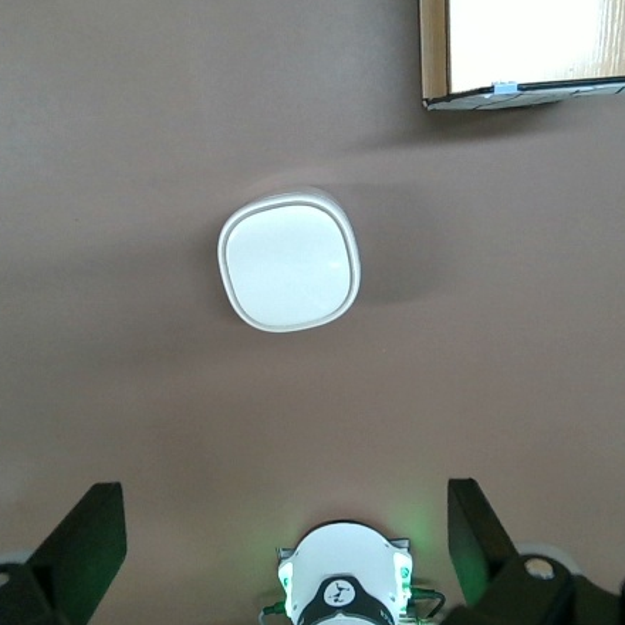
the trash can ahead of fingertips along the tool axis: 37.6 centimetres
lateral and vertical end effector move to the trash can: 2.8 centimetres to the left / 2.9 centimetres up
